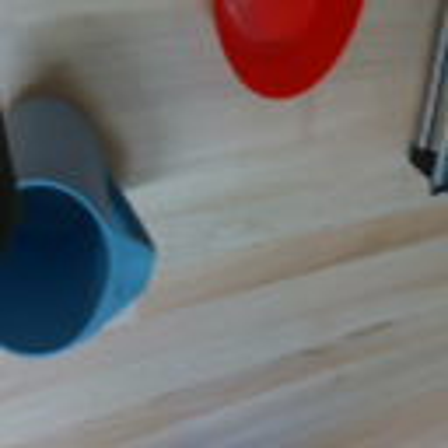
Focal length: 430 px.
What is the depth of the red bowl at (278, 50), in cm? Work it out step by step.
Real size ≈ 9.6 cm
Edge pixels: (225, 49), (341, 49)
Size in pixels = 341 − 225 = 116 px
Distance = focal length × real size / size in pixels = 430 × 9.6 / 116 = 35.6 cm
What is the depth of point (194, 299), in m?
0.433
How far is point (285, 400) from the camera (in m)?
0.520
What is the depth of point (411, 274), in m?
0.501
